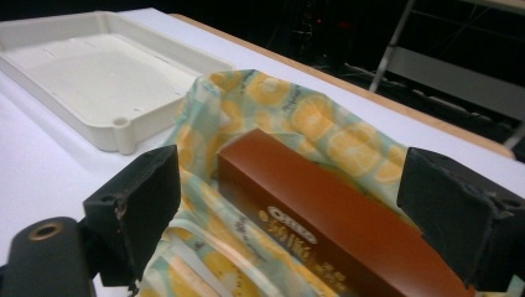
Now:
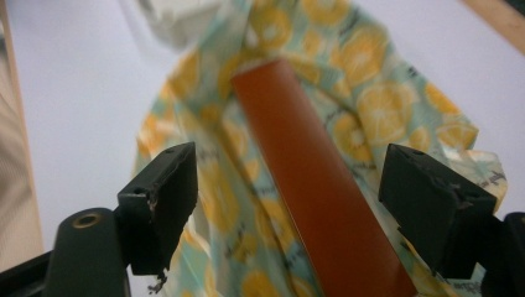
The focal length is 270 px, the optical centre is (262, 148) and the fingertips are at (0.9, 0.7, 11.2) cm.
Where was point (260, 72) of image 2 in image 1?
[246, 138]
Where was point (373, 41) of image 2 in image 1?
[316, 105]
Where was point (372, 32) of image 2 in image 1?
[313, 100]
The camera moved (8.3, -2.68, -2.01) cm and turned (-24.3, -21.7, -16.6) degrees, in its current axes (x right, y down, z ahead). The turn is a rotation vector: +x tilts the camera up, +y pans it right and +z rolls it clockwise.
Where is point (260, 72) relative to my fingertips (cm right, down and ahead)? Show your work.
In image 1: (246, 138)
Lens distortion: small
With the camera's turn undone = (246, 138) rotated by (24.3, 21.7, 16.6) degrees = (379, 21)
Disparity in x = 379 − 260 = 119 px
Pixels from centre = 379 − 262 = 117 px
Depth = (focal length × move right − pixels from centre × move ahead) / disparity = (270 × 8.3 − 117 × (-2.01)) / 119 = (2241 − (-235.17)) / 119 = 2476.17 / 119 = 20.8 cm
Right of the camera = (x − centre x) × depth / focal length = (260 − 262) × 20.8 / 270 = -0.2 cm
Down from the camera = (y − centre y) × depth / focal length = (72 − 148) × 20.8 / 270 = -5.9 cm
Offset = (right, down, depth) − fingertips = (-0.2, -5.9, 20.8) − (0.9, 0.7, 11.2) = (-1.1, -6.6, 9.6) cm
Would closing now pinch that exact spot? no
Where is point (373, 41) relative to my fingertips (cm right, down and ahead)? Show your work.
In image 1: (316, 105)
Lens distortion: small
With the camera's turn undone = (316, 105) rotated by (24.3, 21.7, 16.6) degrees = (497, -8)
Disparity in x = 497 − 373 = 124 px
Pixels from centre = 497 − 262 = 235 px
Depth = (focal length × move right − pixels from centre × move ahead) / disparity = (270 × 8.3 − 235 × (-2.01)) / 124 = (2241 − (-472.35)) / 124 = 2713.35 / 124 = 21.9 cm
Right of the camera = (x − centre x) × depth / focal length = (373 − 262) × 21.9 / 270 = 9.0 cm
Down from the camera = (y − centre y) × depth / focal length = (41 − 148) × 21.9 / 270 = -8.7 cm
Offset = (right, down, depth) − fingertips = (9.0, -8.7, 21.9) − (0.9, 0.7, 11.2) = (8.1, -9.4, 10.7) cm
Would closing now pinch that exact spot? no
